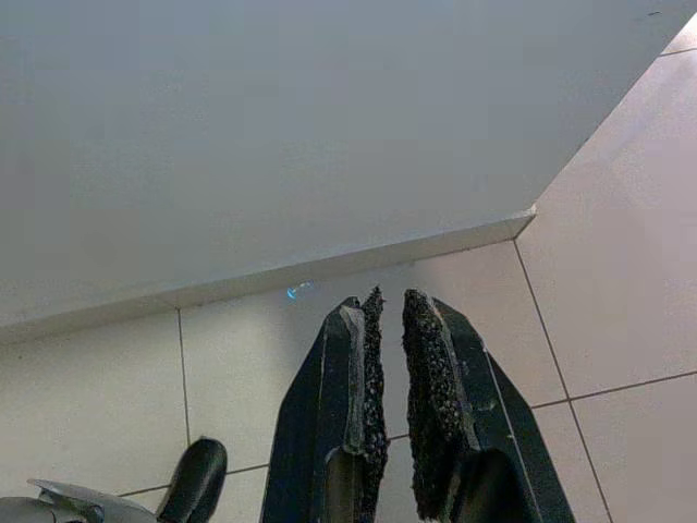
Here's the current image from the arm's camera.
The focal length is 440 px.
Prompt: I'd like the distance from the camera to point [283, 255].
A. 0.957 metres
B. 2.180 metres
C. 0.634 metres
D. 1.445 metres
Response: C.

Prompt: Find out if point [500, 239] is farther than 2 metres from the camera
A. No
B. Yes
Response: A.

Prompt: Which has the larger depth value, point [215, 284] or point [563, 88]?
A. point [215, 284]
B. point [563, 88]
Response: A.

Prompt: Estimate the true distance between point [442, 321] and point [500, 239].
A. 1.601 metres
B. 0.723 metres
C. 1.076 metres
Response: B.

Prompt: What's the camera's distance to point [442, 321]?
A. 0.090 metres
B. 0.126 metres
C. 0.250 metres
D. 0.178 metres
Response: A.

